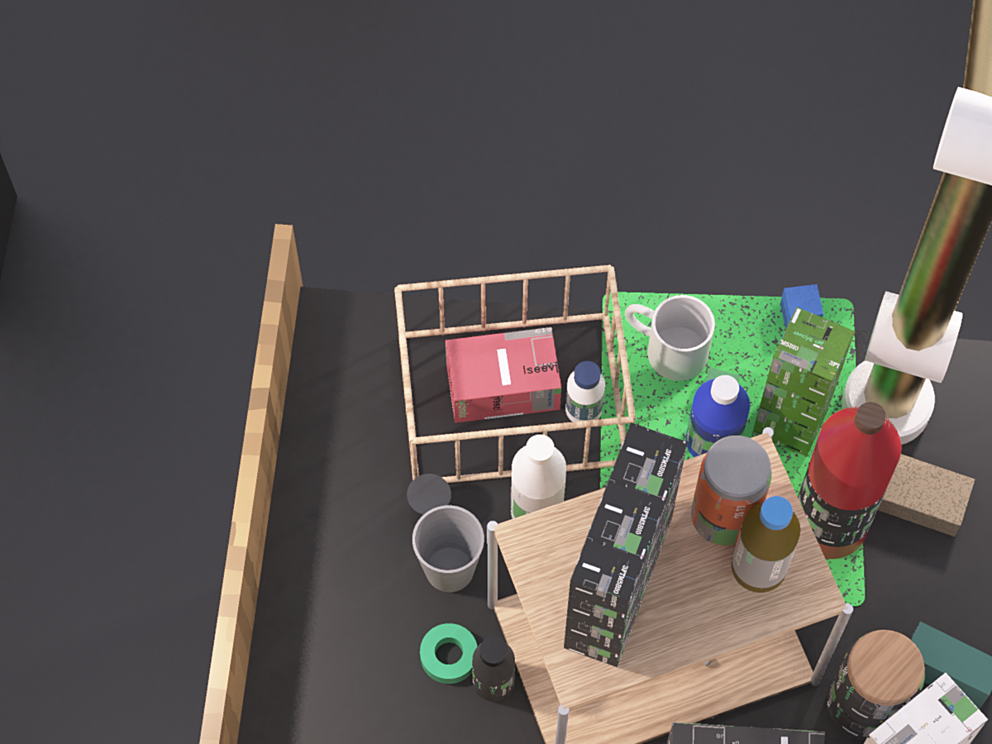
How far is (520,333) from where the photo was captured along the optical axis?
101.84 inches

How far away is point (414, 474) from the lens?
2544mm

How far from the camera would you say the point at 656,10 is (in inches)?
155.91

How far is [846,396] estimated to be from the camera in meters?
2.589

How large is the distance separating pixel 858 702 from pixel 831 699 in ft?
0.311

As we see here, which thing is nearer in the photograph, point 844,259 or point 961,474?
point 961,474

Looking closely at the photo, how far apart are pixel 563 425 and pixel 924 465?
430mm

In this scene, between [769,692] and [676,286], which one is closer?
[769,692]

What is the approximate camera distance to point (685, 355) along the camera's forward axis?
2.567m

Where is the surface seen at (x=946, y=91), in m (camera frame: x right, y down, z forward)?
(0.789, -0.492, 3.891)

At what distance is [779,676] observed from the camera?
2471 mm

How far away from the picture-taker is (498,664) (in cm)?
237.4

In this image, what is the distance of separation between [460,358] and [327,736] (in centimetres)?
45.9

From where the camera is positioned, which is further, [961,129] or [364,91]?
[364,91]

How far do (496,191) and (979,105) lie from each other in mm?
1804

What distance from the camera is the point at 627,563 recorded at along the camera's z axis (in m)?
2.050

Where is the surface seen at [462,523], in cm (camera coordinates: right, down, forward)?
(-3.7, 17.0, 248.4)

